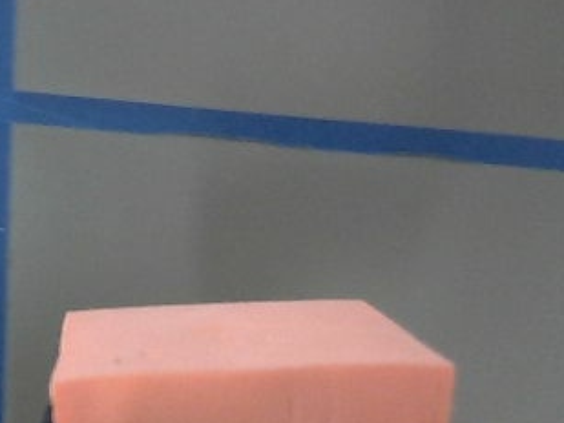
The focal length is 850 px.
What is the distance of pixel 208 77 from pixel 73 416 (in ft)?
0.523

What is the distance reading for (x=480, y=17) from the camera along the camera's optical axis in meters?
0.279

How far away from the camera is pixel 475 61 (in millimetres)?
280

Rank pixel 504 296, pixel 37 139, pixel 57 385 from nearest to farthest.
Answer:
pixel 57 385 < pixel 37 139 < pixel 504 296

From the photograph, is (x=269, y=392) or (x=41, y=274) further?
(x=41, y=274)

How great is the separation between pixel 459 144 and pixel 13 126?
141mm

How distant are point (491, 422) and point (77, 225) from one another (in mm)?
151

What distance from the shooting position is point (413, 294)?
0.930 ft

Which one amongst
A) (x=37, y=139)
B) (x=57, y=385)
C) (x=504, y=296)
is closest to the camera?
(x=57, y=385)

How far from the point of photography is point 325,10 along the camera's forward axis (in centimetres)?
27.2

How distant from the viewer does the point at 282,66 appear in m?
0.271

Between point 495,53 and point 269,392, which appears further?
point 495,53

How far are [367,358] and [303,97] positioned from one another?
0.487 ft

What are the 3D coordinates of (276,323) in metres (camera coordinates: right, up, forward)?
(-0.001, -0.021, 0.159)

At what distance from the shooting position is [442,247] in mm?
283

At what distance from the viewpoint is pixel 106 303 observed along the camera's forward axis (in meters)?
0.270

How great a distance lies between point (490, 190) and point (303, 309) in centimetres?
13.1

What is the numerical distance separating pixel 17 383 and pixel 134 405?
155 millimetres

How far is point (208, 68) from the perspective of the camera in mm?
268

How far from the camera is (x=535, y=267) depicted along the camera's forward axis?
0.945 feet

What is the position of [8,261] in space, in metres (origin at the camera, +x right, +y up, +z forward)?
(-0.087, -0.016, 0.264)

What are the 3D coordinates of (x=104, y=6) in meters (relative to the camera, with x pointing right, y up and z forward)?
(-0.055, 0.064, 0.262)

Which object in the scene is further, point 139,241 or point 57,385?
point 139,241
